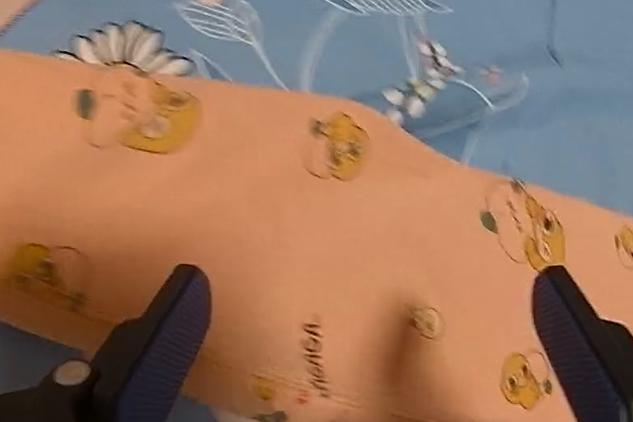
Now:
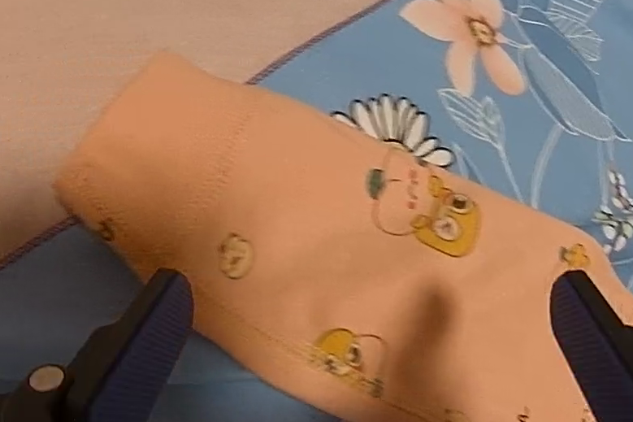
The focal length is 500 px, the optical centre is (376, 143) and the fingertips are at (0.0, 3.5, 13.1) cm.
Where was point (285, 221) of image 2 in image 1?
out of view
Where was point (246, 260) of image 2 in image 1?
out of view
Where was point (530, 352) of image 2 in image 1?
[300, 249]
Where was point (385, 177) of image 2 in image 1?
[96, 95]
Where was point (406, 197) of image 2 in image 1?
[121, 109]
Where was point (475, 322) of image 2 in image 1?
[201, 220]
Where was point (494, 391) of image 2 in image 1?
[257, 300]
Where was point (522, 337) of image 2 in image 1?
[281, 232]
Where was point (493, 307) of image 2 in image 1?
[220, 199]
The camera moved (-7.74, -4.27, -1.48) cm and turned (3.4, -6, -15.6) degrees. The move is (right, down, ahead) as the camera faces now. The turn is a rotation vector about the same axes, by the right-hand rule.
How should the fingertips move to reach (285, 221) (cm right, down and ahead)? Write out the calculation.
Same point in image 1: out of view, so can't triangulate
Depth: about 14.8 cm
Right of the camera = (x - centre x) * depth / focal length = (285 - 376) * 14.8 / 500 = -2.7 cm
Down from the camera = (y - centre y) * depth / focal length = (221 - 143) * 14.8 / 500 = 2.3 cm
Offset = (right, down, depth) - fingertips = (-2.7, 2.3, 14.8) - (0.0, 3.5, 13.1) = (-2.7, -1.2, 1.7) cm
Would closing now pinch that exact spot? no
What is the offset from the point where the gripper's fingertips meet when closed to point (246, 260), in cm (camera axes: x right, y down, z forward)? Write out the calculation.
Same point in image 1: out of view, so can't triangulate
Depth: about 13.6 cm
Right of the camera: about -3.7 cm
Down from the camera: about 3.3 cm
Offset = (right, down, depth) - fingertips = (-3.7, 3.3, 13.6) - (0.0, 3.5, 13.1) = (-3.7, -0.2, 0.5) cm
Would closing now pinch that exact spot? maybe
